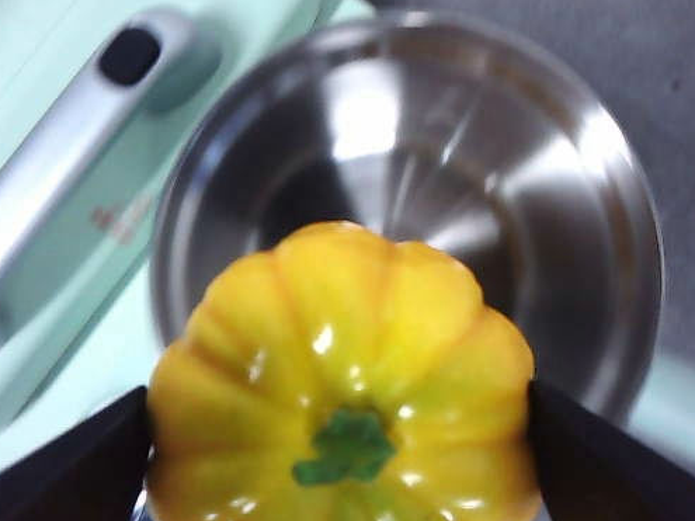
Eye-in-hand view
How far are the fingers' ends from the pumpkin near column 341, row 458 (centimetres)? Answer in JSON. -> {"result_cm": 2.8}
